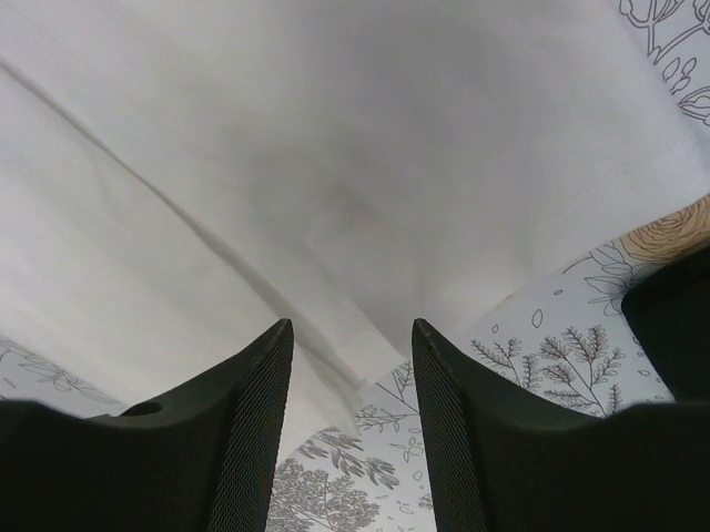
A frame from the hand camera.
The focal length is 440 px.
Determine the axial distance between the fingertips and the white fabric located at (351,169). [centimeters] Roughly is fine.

Approximately 4 cm.

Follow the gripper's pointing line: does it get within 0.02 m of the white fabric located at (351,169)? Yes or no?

No.

